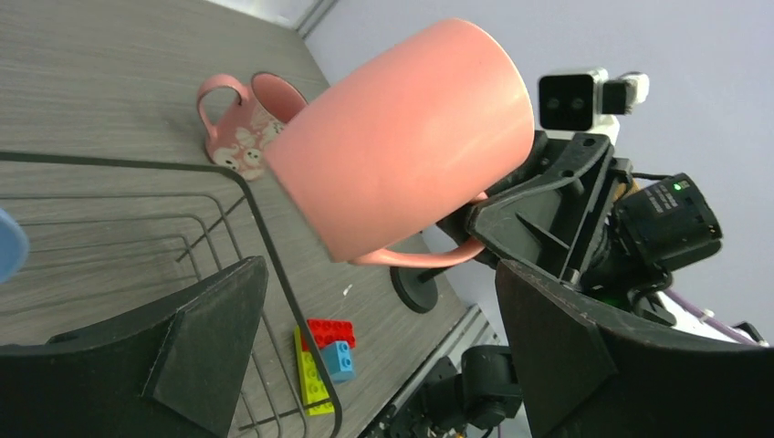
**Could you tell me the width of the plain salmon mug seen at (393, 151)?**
3.9 in

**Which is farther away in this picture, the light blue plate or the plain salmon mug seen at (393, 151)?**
The light blue plate

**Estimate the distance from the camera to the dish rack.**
15.2 in

